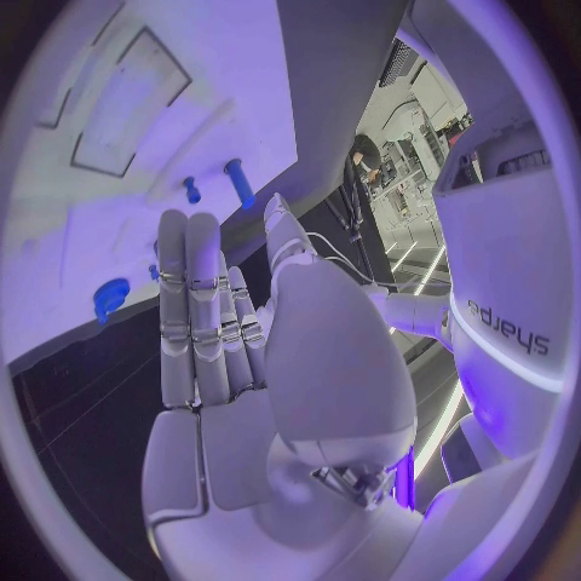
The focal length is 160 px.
(1) How far off is point <354, 247> from whoever took this picture in inches? Answer in JSON.
Solution: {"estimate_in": 26.9}
(2) Please estimate how far point <266, 167> lies from point <374, 235>. Give it in inches. Answer in JSON.
Solution: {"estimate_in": 53.8}
(3) Based on this photo, what's the distance between point <316, 205> and point <333, 201> in inches? Answer in JSON.
Solution: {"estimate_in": 3.7}
(4) dist point <141, 317> to point <354, 247> in inches? Answer in JSON.
Solution: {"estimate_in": 42.5}
(5) camera to point <288, 154> distance pls
Give it in inches. Answer in JSON.
Solution: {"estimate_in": 8.3}
(6) quick q: point <266, 167> farther from cam than point <333, 201>? Answer in JSON.
Solution: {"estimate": false}
(7) Depth reading at point <316, 205> in inches? Answer in JSON.
Solution: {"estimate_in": 26.0}
